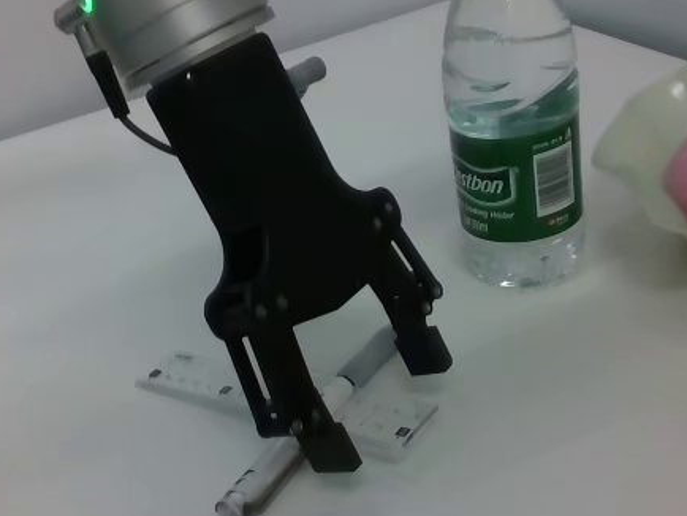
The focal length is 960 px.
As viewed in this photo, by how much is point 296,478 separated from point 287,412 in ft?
0.17

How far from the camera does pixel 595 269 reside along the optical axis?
474 mm

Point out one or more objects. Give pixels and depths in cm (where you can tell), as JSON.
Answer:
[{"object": "water bottle", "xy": [516, 116]}, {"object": "pen", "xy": [282, 466], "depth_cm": 37.8}]

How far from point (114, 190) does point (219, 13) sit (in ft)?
1.26

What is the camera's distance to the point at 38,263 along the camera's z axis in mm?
593

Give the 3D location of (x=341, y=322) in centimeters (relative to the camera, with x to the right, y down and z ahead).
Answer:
(-0.1, 3.2, 47.5)

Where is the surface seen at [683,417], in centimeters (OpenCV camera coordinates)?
(13.1, 6.2, 37.4)

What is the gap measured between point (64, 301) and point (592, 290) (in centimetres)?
29.2

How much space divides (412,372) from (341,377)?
0.03m

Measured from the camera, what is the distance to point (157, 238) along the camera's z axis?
0.59m

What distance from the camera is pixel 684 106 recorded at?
0.51 m

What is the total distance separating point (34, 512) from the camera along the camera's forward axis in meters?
0.39

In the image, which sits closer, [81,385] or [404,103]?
[81,385]

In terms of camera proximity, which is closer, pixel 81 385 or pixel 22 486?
pixel 22 486

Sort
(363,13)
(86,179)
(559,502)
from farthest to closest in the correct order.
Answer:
(363,13) > (86,179) > (559,502)

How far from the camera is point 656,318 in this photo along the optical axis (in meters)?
0.43

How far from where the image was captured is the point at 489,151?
43.2 centimetres

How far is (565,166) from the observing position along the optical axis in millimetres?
438
